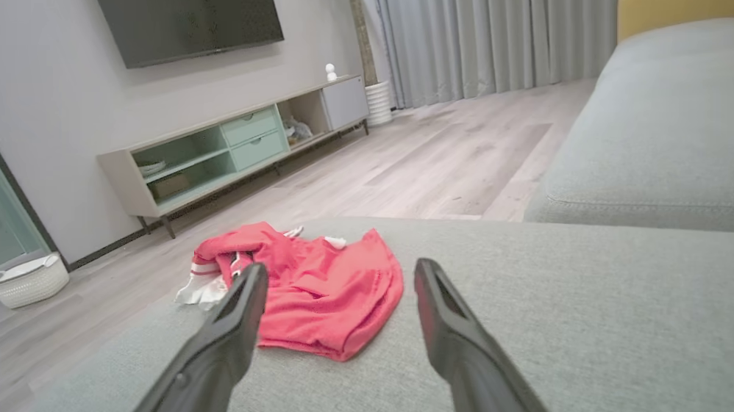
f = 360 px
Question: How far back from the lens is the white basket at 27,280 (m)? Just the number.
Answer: 1.484

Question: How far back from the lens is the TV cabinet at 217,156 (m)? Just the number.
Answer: 2.222

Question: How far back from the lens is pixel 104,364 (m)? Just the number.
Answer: 0.349

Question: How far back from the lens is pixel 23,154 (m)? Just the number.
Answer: 1.621

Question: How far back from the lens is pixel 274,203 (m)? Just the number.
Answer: 2.044

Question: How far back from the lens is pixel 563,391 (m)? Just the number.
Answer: 0.198

